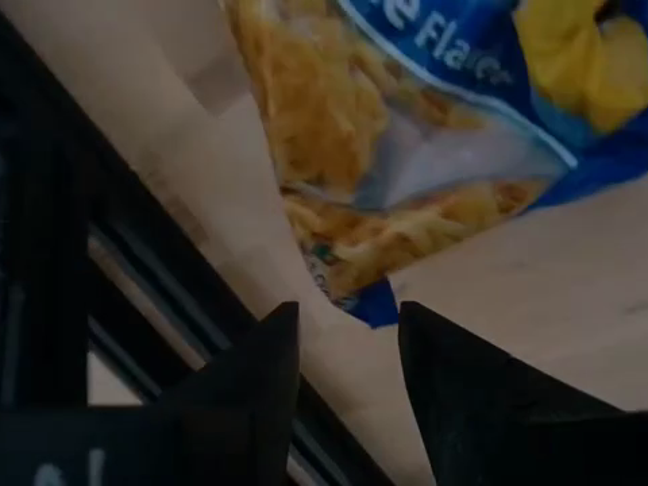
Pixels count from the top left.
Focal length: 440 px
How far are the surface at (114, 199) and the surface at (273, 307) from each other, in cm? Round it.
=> The distance is about 7 centimeters.
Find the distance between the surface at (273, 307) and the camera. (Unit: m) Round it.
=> It's roughly 0.18 meters from the lens.
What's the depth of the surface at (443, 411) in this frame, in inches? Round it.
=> Roughly 3 inches.
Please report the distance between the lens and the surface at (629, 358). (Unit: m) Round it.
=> 0.15 meters.
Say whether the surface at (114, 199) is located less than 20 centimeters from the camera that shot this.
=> Yes.
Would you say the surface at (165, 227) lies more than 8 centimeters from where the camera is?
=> Yes.
